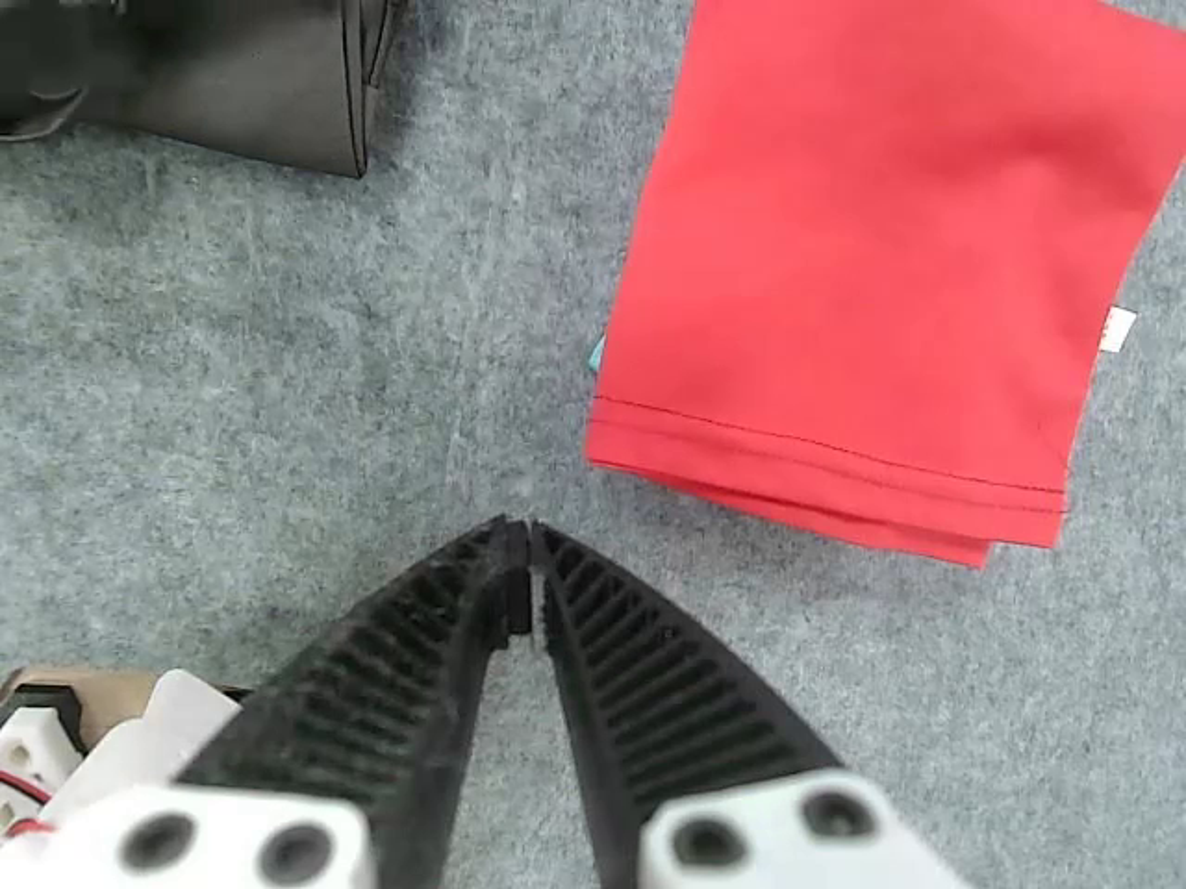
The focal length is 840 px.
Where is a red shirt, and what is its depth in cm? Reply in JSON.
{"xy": [871, 260], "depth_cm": 24.8}
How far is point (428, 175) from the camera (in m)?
0.268
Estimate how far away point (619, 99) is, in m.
0.287
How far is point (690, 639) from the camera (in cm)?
10.5
